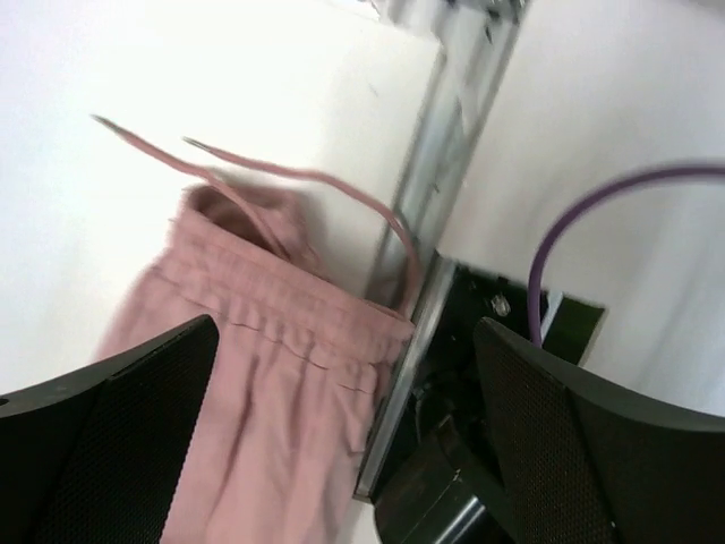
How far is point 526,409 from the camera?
0.104 meters

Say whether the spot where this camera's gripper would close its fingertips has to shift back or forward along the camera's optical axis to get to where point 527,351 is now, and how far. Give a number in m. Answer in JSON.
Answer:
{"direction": "back", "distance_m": 0.037}

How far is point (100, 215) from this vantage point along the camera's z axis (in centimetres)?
29.5

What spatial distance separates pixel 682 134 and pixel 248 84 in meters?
0.275

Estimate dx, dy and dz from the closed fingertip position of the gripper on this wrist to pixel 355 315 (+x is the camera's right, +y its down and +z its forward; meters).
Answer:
(0.002, 0.004, 0.095)

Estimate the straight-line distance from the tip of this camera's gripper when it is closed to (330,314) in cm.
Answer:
9.8

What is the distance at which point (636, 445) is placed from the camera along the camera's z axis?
63 millimetres

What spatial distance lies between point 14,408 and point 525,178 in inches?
11.03

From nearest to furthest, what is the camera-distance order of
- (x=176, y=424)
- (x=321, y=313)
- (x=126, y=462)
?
(x=126, y=462), (x=176, y=424), (x=321, y=313)

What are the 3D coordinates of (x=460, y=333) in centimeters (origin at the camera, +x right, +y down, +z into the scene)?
(6.9, 3.9, 31.5)

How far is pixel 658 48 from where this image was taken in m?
0.265

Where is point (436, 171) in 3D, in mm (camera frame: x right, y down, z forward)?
(49, -71, 295)

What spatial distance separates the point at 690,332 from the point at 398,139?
9.64 inches

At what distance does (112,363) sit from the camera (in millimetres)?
102

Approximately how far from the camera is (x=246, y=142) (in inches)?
11.21

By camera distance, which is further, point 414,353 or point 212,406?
point 414,353

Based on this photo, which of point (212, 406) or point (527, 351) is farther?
point (212, 406)

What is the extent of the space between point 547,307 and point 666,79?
0.159 metres

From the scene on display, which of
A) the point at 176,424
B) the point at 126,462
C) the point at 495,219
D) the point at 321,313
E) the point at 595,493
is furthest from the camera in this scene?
the point at 495,219

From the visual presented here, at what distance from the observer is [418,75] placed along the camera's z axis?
0.275 meters

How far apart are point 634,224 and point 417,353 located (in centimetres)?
17.0

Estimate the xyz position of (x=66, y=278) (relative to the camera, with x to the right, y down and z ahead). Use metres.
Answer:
(-0.206, 0.000, 0.306)

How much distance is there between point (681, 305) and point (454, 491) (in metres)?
0.222

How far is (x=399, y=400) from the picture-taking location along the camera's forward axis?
33.4 cm

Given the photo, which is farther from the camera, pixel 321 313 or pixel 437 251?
pixel 437 251

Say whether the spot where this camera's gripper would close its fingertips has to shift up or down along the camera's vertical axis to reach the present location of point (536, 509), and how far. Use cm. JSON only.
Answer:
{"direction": "down", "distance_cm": 3.5}

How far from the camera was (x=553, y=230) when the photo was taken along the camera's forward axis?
23.6 centimetres
